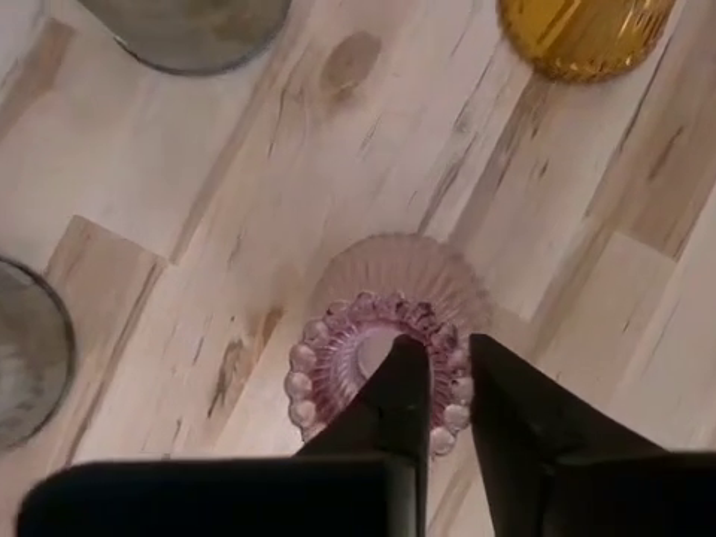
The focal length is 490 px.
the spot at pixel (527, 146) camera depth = 189 mm
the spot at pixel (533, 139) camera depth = 189 mm
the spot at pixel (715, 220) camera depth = 185 mm
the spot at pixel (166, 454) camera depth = 196 mm
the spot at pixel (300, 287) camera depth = 193 mm
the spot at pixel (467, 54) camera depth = 191 mm
